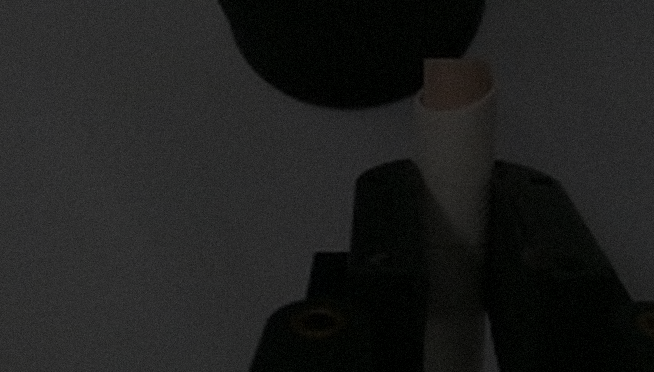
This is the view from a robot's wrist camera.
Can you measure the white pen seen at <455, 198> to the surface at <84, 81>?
roughly 0.168 meters
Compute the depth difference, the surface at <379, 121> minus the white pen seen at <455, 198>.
roughly 0.114 meters
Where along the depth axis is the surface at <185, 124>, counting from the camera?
roughly 0.211 meters
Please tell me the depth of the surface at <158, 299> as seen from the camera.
roughly 0.195 meters
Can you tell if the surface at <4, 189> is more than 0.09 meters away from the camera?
yes
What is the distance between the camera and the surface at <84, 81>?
roughly 0.221 meters
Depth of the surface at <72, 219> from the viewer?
roughly 0.207 meters
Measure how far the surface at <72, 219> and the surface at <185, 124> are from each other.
roughly 0.044 meters
